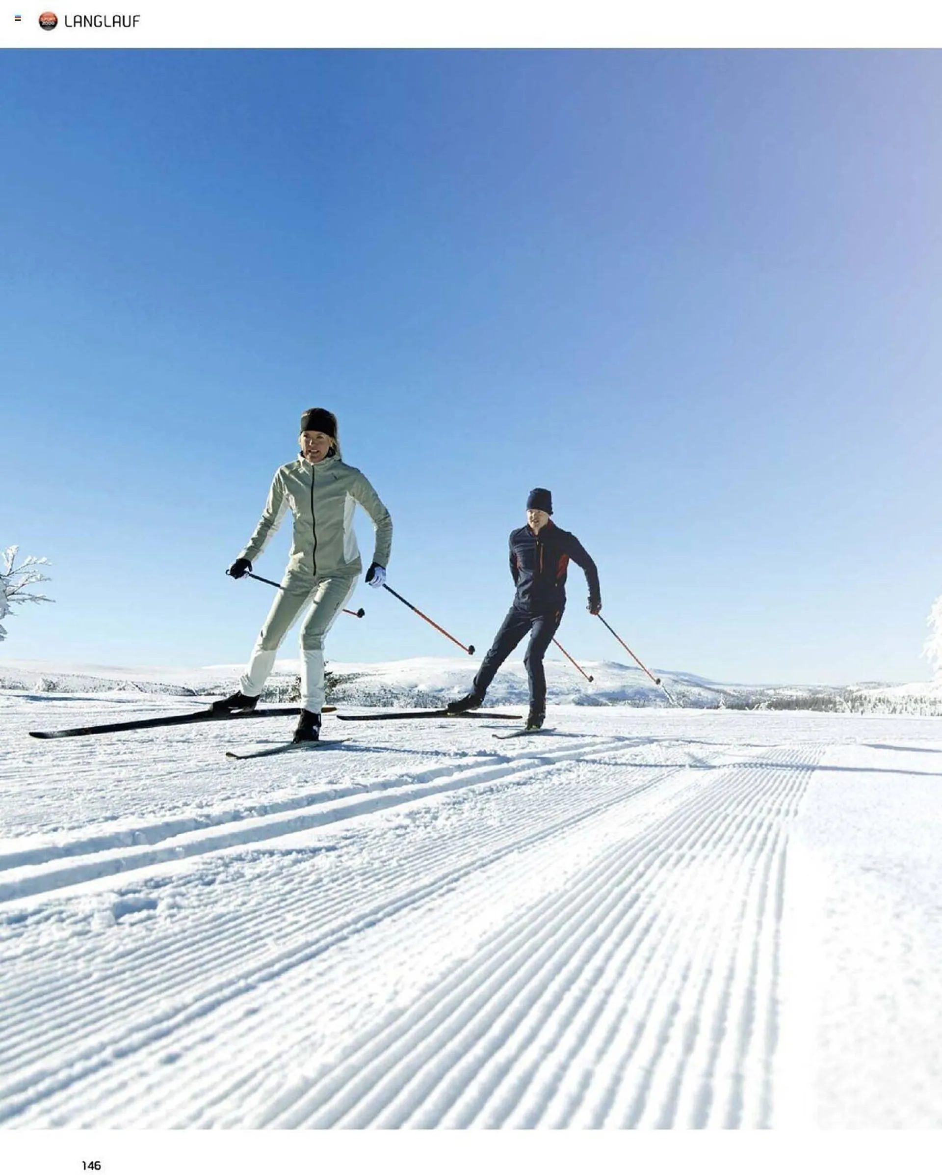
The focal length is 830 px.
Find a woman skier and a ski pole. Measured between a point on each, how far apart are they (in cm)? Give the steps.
Woman skier: at (311, 563), depth ~ 407.5 cm
Ski pole: at (282, 589), depth ~ 409.4 cm
Gap across the image ~ 19.6 cm
Depth gap = 409.4 - 407.5 = 1.9 cm
Straight-line distance = sqrt(gap across the image**2 + depth gap**2) = sqrt(19.6**2 + 1.9**2) = 19.7 cm
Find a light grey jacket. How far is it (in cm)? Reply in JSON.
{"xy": [322, 517], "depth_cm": 408.2}
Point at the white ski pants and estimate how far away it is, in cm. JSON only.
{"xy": [310, 635], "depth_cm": 392.2}
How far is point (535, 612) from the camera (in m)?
5.363
